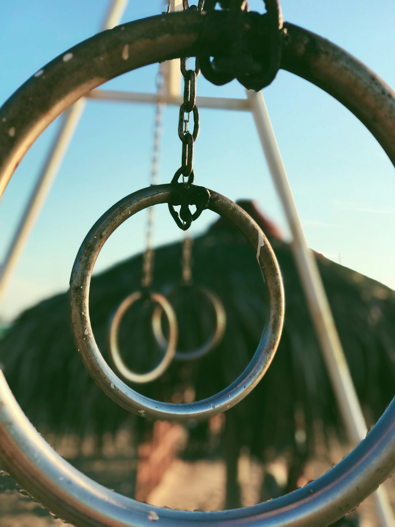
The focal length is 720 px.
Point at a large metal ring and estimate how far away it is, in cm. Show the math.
Pixel: (84, 316)
Opposite edges: (121, 201), (220, 411)
Apparent span = √((220 − 121)² + (411 − 201)²) = 232 px
Physical span ≈ 20.0 cm
Depth = focal length × physical span ÷ apparent span = 720 × 20.0 ÷ 232 = 62.1 cm
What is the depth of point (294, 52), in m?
0.587
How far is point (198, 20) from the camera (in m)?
0.580
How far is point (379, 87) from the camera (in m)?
0.589
